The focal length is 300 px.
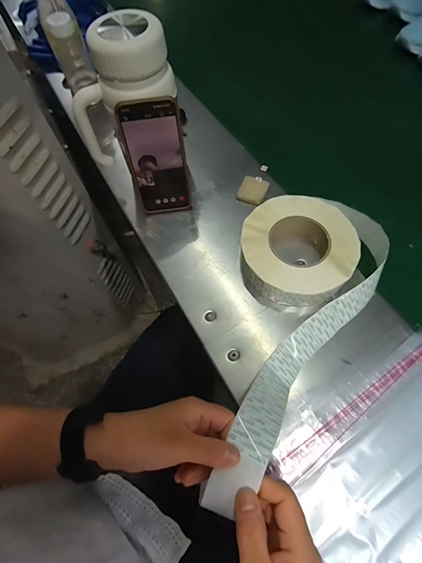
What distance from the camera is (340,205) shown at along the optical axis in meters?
0.43

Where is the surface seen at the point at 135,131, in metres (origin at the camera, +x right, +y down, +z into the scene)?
(-0.095, -0.189, 0.379)

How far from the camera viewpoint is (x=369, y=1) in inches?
28.52

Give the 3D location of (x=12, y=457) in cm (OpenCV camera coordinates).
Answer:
(-18.4, 16.3, 27.8)

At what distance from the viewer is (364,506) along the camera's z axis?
0.997ft

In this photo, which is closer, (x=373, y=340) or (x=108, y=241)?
(x=373, y=340)

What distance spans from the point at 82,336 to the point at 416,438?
937mm

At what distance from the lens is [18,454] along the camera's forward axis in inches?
11.01

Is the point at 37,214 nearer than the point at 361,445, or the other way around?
the point at 361,445

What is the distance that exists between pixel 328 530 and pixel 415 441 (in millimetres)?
133

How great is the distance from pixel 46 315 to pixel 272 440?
2.404ft

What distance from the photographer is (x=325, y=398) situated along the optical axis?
1.143ft

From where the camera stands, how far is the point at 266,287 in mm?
387

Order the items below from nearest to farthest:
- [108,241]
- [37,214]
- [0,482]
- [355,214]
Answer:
[0,482] < [355,214] < [37,214] < [108,241]

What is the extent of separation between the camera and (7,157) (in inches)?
17.88

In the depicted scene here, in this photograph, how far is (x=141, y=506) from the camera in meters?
0.34

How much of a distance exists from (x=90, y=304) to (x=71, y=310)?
5.2cm

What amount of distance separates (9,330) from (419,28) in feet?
3.88

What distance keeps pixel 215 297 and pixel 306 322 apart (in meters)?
0.12

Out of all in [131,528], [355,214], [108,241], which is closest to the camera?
[131,528]

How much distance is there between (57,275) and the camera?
2.272 feet

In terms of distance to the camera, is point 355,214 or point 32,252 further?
point 32,252

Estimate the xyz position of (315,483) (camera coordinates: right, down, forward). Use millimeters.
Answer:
(106, 205, 307)
